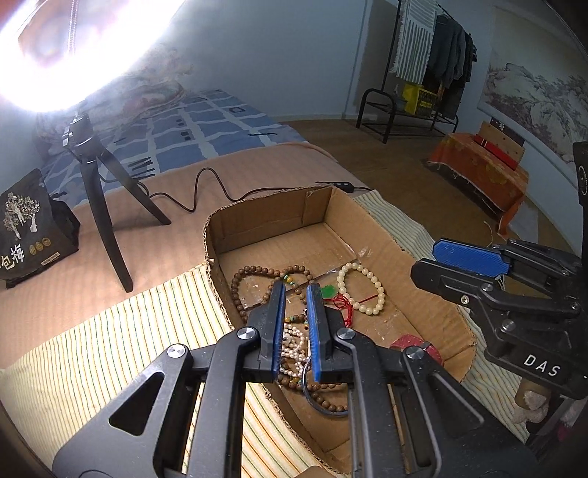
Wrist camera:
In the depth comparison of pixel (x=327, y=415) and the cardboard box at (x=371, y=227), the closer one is pixel (x=327, y=415).
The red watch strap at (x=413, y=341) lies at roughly 15.6 centimetres from the camera.
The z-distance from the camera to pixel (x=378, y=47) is 144.1 centimetres.
